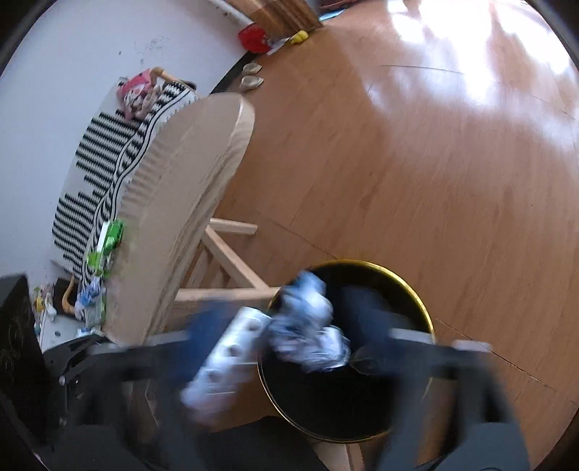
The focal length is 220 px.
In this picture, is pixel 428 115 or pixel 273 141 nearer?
pixel 428 115

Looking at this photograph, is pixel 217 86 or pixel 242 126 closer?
pixel 242 126

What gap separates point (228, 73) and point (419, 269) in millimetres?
2171

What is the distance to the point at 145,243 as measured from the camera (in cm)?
20.7

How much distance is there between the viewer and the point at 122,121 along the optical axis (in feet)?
3.589

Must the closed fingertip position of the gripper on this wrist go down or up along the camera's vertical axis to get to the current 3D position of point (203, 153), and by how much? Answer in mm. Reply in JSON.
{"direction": "up", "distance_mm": 111}

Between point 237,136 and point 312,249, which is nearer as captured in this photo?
point 237,136

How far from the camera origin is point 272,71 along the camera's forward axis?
1.239m

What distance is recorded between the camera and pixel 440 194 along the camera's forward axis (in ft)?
1.475

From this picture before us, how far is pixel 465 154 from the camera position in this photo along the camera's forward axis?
1.383 ft

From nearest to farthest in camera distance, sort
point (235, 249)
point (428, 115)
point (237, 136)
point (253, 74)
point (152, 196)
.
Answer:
1. point (237, 136)
2. point (152, 196)
3. point (428, 115)
4. point (235, 249)
5. point (253, 74)

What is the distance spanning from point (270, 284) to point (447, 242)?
0.505m

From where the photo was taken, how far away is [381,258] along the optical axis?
0.499 meters

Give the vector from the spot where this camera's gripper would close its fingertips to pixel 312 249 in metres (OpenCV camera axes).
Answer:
(0.060, -0.003, 0.492)

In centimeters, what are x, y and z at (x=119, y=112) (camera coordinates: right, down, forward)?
(-125.2, -91.3, 105.7)

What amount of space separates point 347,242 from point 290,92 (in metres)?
0.894

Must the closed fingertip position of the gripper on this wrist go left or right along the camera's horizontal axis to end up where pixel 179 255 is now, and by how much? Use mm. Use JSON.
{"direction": "left", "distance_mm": 84}

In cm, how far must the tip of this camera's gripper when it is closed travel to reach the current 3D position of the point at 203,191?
9.7

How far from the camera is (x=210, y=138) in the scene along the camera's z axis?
178 mm

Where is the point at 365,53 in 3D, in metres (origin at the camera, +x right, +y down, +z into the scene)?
(0.367, -0.905, 0.768)

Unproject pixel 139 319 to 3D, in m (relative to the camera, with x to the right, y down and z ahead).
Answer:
(-0.149, 0.081, 0.170)

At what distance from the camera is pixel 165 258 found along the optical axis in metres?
0.158

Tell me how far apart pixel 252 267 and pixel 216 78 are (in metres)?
1.844

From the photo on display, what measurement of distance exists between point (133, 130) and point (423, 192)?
5.683 feet

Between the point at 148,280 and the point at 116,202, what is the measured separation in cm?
110.6

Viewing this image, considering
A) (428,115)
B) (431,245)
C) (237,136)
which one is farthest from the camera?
(428,115)

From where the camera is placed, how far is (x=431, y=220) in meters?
0.449
